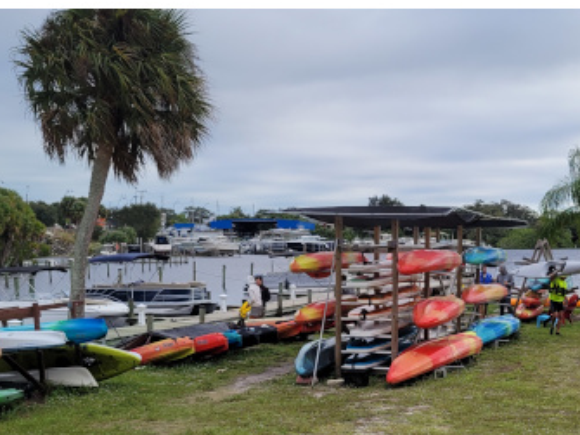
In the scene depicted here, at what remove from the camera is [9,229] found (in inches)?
1307

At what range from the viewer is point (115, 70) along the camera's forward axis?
17.7m

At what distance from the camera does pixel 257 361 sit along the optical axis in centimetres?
1320

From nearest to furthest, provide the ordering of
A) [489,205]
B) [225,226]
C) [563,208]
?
[563,208]
[489,205]
[225,226]

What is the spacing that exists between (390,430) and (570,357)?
5755 millimetres

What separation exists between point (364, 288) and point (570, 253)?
40.3 meters

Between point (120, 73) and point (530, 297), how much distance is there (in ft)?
36.2

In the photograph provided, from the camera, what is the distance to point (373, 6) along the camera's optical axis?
4828 millimetres

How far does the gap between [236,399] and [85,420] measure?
1.93 meters

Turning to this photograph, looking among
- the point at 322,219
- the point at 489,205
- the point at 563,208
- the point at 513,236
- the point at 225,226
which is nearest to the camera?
the point at 322,219

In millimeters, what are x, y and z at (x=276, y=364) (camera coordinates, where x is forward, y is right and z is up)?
(12792, -235, -2548)

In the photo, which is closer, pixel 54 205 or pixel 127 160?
pixel 127 160

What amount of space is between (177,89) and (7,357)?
9348 mm

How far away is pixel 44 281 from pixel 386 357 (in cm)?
3680

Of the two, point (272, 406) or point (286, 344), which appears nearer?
point (272, 406)

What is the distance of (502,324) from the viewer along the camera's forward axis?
14.1 meters

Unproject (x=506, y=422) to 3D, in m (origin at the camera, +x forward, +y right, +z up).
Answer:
(7.67, 2.35, -2.23)

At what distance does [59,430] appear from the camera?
8.47 metres

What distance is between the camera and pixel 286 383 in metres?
10.9

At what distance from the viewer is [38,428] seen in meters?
8.57

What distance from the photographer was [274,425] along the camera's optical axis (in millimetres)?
8181

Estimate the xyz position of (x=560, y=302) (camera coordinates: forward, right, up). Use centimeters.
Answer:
(1545, 590, -183)

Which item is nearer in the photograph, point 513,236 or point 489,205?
point 489,205
